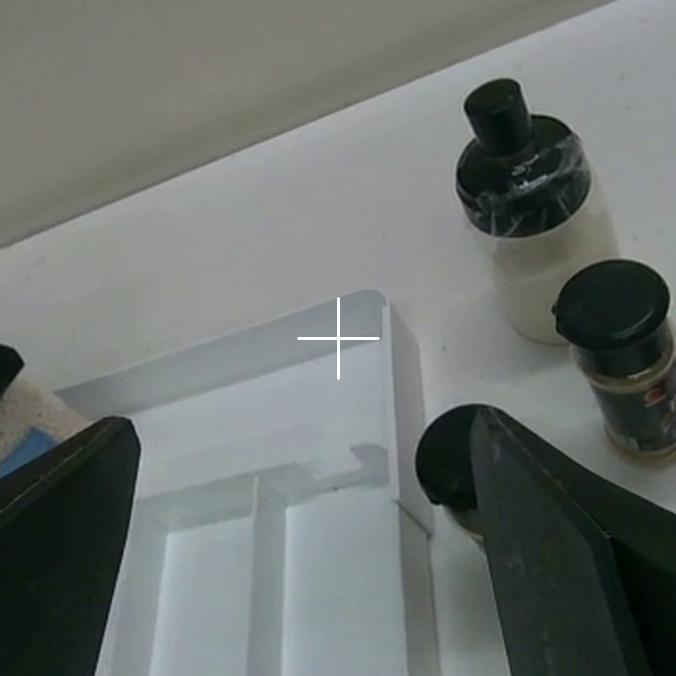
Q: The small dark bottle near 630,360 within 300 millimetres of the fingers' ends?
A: Yes.
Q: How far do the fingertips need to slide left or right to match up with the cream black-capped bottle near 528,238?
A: Right 95 millimetres.
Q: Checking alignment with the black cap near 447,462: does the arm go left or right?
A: Right.
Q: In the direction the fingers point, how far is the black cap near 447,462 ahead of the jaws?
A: 56 millimetres.
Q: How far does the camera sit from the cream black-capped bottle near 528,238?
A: 339 millimetres.
